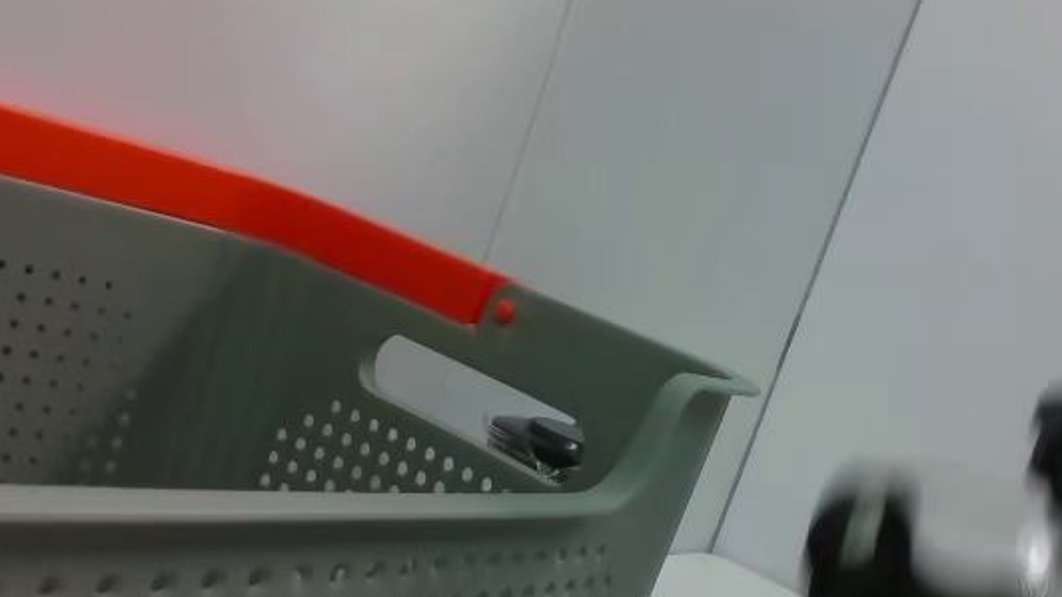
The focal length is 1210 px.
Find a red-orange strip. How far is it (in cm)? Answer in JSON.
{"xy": [48, 152], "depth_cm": 43.0}
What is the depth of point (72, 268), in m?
0.449
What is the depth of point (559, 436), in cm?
58.5
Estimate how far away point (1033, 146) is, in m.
0.885
